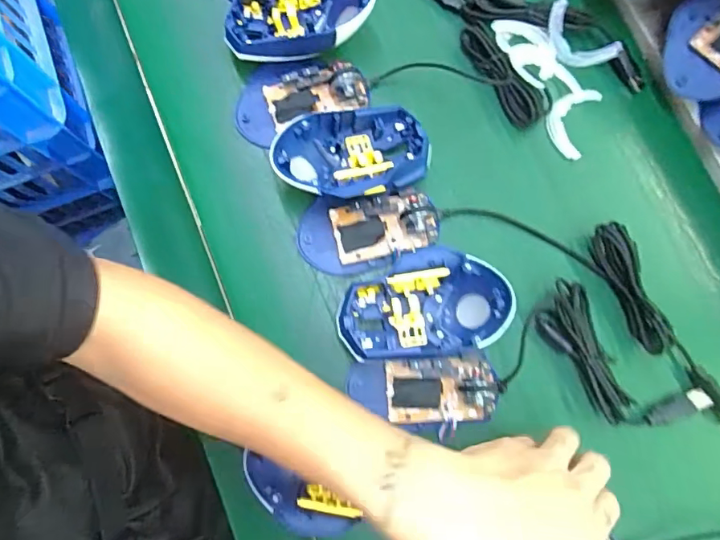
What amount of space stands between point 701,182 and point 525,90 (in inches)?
6.56

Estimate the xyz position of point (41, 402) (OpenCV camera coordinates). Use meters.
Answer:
(-0.229, 0.095, 0.341)

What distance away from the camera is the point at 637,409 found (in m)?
0.363

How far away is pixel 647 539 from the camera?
0.347m

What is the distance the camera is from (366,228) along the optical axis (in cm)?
38.5

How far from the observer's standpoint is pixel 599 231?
0.378 m

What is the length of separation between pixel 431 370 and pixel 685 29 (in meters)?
0.326

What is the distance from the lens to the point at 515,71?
395mm

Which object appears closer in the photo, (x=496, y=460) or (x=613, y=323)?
(x=496, y=460)

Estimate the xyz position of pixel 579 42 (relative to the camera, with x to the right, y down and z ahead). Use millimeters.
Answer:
(183, -190, 418)

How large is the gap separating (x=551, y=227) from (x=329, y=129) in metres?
0.193

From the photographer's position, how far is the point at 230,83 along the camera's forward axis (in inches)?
16.17

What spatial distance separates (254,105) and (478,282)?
0.758 feet

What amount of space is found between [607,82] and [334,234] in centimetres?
26.3

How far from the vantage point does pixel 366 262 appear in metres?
0.382

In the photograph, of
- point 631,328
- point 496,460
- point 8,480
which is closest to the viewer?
point 496,460

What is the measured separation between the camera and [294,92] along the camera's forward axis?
39.9 cm

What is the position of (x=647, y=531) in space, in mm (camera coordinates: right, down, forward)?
(203, 185, 350)

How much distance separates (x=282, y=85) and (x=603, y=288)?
300mm

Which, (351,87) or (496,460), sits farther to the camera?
(351,87)

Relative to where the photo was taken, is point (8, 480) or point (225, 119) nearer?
point (8, 480)

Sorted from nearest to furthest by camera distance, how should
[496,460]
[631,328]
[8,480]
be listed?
[496,460] < [8,480] < [631,328]

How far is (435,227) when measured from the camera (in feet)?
1.264
